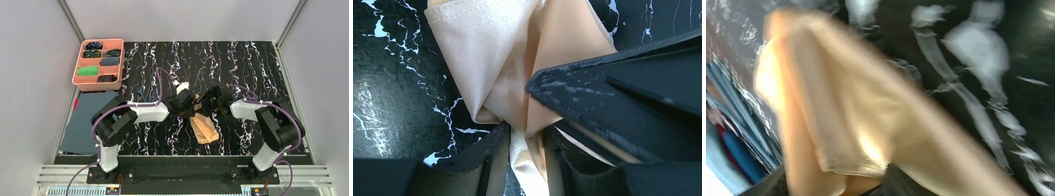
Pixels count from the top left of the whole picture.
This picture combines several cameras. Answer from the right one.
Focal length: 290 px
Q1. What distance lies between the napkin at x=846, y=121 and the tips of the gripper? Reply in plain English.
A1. The fingertips are 32 millimetres from the napkin at x=846, y=121.

